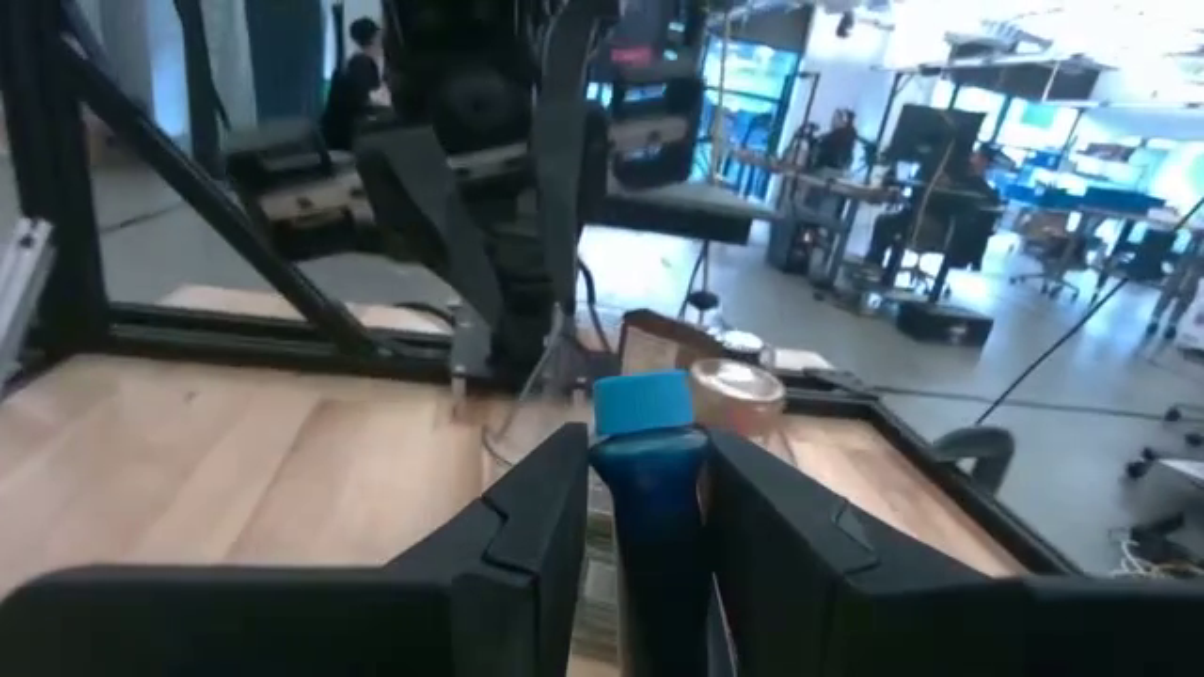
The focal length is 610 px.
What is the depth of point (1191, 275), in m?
3.998
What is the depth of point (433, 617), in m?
0.035
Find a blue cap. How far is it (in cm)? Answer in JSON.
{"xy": [646, 407], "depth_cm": 9.8}
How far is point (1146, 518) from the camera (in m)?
2.276
